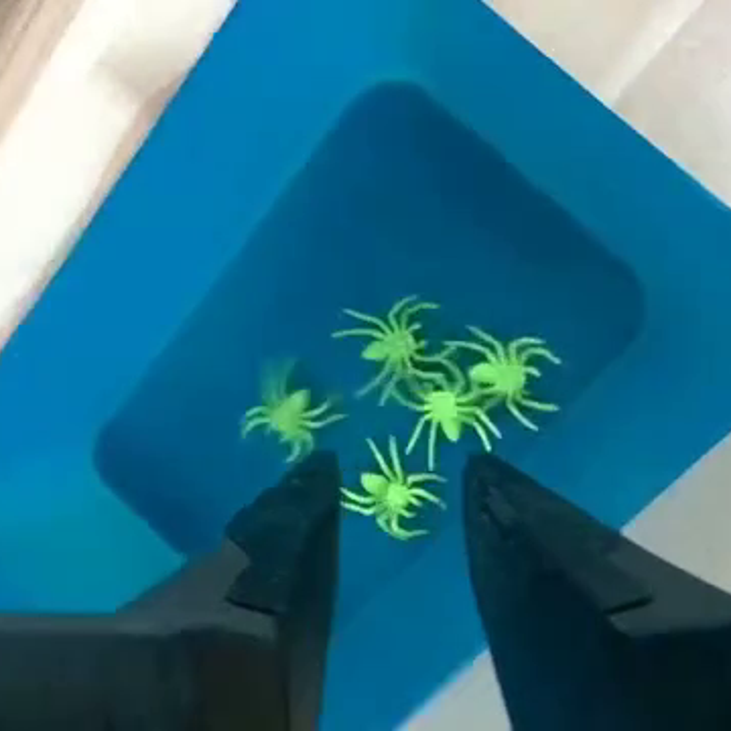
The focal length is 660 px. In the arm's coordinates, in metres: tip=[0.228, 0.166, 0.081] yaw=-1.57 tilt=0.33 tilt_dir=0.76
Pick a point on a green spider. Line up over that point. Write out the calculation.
Green spider: at (502, 372)
Where the gripper would land: (452, 402)
Error right in the image ≈ 0.014 m
Error up in the image ≈ 0.009 m
Image right, in the arm's axes = (cos(yaw), sin(yaw)) = (cos(-1.57), sin(-1.57)) = (0.001, -1.000)
Image up, in the arm's axes = (-sin(yaw), cos(yaw)) = (1.000, 0.001)
Move = error right * image right + error up * image up = 0.014 * (0.001, -1.000) + 0.009 * (1.000, 0.001) = (0.009, -0.014) m
New position = tip + move = (0.228, 0.166) + (0.009, -0.014) = (0.237, 0.152) m
Length of the move = sqrt(0.009^2 + (-0.014)^2) = 0.017 m
Lined up before the move (within 0.02 m)? 0.017 < 0.02, so yes
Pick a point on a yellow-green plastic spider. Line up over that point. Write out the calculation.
Yellow-green plastic spider: at (390, 500)
Where the gripper would land: (452, 402)
Error right in the image ≈ -0.019 m
Error up in the image ≈ -0.032 m
Image right, in the arm's axes = (cos(yaw), sin(yaw)) = (cos(-1.57), sin(-1.57)) = (0.001, -1.000)
Image up, in the arm's axes = (-sin(yaw), cos(yaw)) = (1.000, 0.001)
Move = error right * image right + error up * image up = -0.019 * (0.001, -1.000) + (-0.032) * (1.000, 0.001) = (-0.032, 0.019) m
New position = tip + move = (0.228, 0.166) + (-0.032, 0.019) = (0.196, 0.185) m
Length of the move = sqrt((-0.032)^2 + 0.019^2) = 0.037 m
Lined up before the move (within 0.02 m)? 0.037 >= 0.02, so no
